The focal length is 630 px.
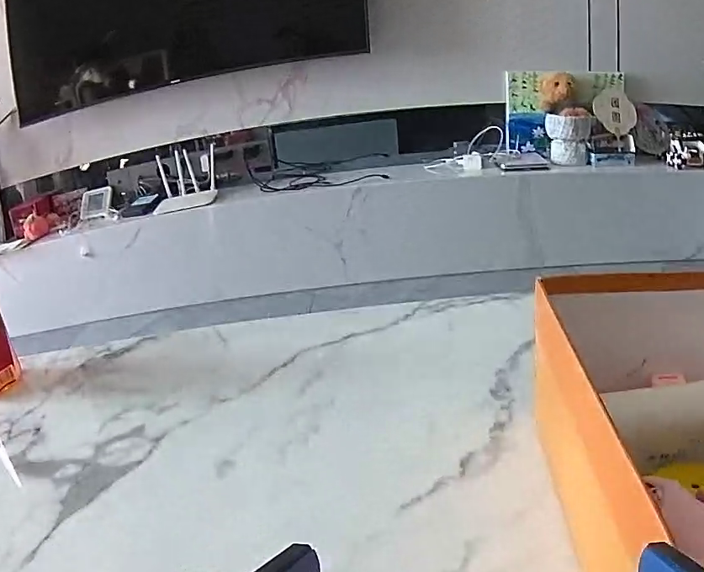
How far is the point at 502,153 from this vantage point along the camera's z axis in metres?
1.965

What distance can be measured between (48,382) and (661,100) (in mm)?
1992

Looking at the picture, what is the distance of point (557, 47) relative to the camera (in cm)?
187.9

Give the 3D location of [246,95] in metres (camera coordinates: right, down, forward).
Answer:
(-0.363, -0.632, 2.005)

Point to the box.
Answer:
(565, 431)

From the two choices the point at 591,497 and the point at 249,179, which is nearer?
the point at 591,497

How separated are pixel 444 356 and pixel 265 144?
64.29 inches

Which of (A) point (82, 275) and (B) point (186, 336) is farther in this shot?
(A) point (82, 275)

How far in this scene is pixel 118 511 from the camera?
44.1 centimetres

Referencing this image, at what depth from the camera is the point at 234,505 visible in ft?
1.418

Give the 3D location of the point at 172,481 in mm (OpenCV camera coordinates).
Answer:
(-147, 147, 469)

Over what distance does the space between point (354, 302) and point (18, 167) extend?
4.654 feet

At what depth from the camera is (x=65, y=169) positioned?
2.119 meters

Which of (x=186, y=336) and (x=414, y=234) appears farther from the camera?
(x=414, y=234)

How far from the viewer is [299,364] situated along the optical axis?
0.619 m

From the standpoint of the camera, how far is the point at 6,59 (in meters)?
1.937

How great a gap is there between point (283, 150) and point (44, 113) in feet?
2.877

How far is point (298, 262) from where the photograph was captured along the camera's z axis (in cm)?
193.7
